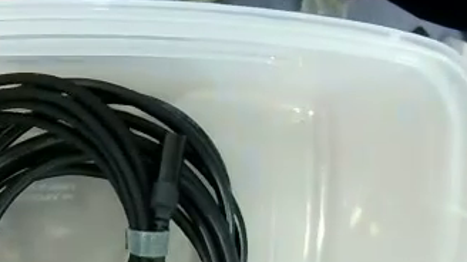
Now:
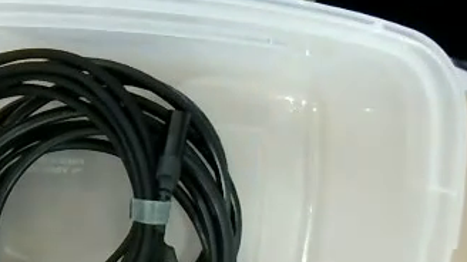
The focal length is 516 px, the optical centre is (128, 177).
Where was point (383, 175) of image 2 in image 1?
[399, 193]
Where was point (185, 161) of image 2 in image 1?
[183, 184]
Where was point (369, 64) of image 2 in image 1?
[383, 75]
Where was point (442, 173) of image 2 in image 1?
[464, 195]
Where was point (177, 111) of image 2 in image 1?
[171, 132]
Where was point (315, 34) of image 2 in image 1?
[322, 49]
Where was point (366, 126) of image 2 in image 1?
[380, 138]
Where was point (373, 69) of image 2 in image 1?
[387, 79]
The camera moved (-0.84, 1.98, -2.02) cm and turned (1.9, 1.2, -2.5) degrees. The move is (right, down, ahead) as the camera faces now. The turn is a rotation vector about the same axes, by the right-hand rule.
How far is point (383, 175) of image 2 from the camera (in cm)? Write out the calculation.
Same point in image 1: (399, 193)
Lens distortion: too large to triangulate
Estimated depth ≈ 22.7 cm
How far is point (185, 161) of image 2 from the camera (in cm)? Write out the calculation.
Same point in image 1: (183, 184)
Lens distortion: small
Without the rotation = (183, 184) rotated by (-1.9, -1.2, 2.5) degrees = (171, 203)
Disparity in y = 203 − 161 = 42 px
Pixels from centre = 203 − 177 = 26 px
Depth = (focal length × move down − pixels from centre × move ahead) / disparity = (516 × 1.98 − 26 × (-2.02)) / 42 = (1021.68 − (-52.52)) / 42 = 1074.2 / 42 = 25.6 cm
